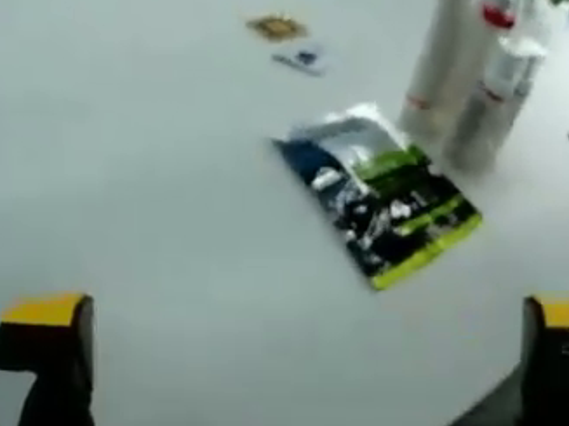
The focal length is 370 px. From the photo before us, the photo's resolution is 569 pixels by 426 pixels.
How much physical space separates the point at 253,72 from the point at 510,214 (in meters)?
0.292

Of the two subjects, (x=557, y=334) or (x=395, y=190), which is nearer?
(x=557, y=334)

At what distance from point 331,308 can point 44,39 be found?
1.503ft

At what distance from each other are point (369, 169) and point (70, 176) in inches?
9.50

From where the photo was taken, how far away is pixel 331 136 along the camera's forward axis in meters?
0.316

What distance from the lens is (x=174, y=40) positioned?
1.274ft

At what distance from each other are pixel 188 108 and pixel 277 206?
130 mm

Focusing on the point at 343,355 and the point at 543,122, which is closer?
the point at 343,355

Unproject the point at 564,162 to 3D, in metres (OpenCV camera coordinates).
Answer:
(0.329, -0.041, 0.343)

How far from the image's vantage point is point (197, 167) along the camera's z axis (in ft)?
0.917

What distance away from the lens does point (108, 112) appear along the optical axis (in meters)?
0.302

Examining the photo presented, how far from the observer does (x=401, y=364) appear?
0.205 m

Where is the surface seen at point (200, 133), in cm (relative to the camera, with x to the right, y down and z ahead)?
(-7.1, -6.6, 30.2)

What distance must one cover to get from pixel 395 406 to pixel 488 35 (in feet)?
0.984

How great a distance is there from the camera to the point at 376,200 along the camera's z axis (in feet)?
0.903

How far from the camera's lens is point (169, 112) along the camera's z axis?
31.2 cm

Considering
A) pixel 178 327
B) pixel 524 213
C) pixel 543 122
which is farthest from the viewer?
pixel 543 122

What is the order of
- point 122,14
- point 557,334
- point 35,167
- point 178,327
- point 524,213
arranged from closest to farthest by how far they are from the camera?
1. point 557,334
2. point 178,327
3. point 35,167
4. point 524,213
5. point 122,14

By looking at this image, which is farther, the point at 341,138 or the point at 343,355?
the point at 341,138

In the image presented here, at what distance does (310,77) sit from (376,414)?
1.056 feet

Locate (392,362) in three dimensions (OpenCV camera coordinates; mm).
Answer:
(63, 93, 206)

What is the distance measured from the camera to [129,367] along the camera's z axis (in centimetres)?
18.6

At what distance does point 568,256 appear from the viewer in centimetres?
26.1
